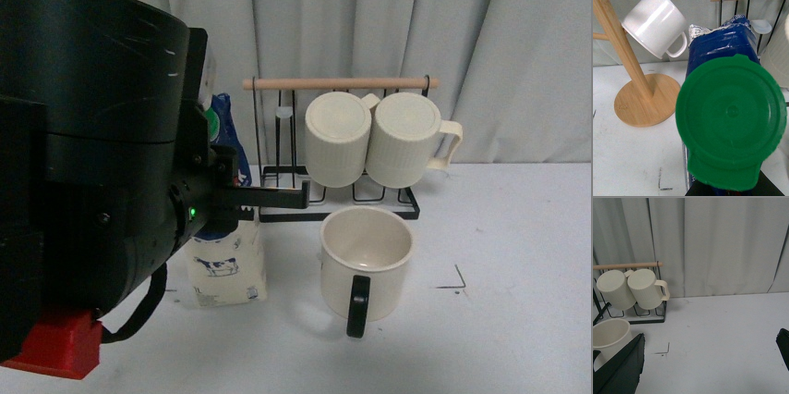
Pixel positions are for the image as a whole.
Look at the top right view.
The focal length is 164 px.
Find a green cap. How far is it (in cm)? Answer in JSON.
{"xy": [731, 118], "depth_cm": 5.7}
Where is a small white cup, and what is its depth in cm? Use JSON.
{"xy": [656, 24], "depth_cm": 20.4}
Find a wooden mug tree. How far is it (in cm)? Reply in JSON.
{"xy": [646, 100], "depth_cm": 30.2}
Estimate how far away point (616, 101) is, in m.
0.306
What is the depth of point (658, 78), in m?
0.338
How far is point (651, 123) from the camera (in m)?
0.277
